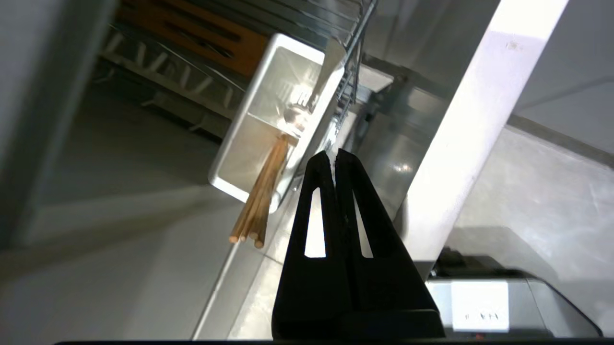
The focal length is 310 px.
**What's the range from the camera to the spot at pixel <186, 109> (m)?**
0.404 m.

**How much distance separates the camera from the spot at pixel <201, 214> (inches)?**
15.0 in.

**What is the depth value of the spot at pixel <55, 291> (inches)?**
8.5 in.

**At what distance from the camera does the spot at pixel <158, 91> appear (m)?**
0.392 m.

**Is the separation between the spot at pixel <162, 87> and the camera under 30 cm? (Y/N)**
N.

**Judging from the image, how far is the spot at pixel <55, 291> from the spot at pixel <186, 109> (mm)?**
254 mm.

